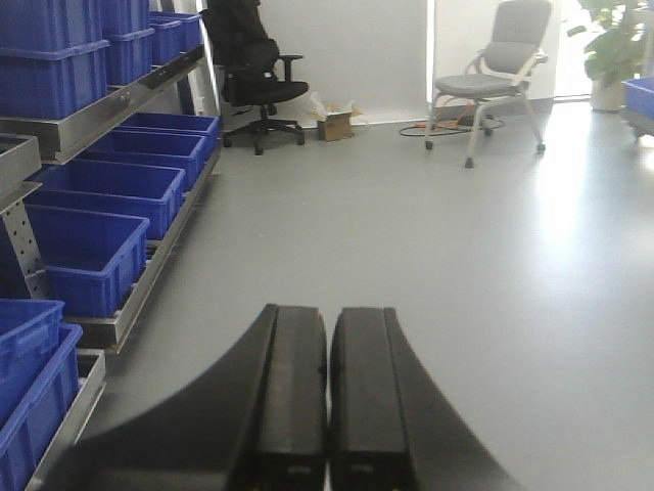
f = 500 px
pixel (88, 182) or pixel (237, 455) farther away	Pixel (88, 182)
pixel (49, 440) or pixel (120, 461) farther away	Pixel (49, 440)
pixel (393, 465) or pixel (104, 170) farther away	Pixel (104, 170)
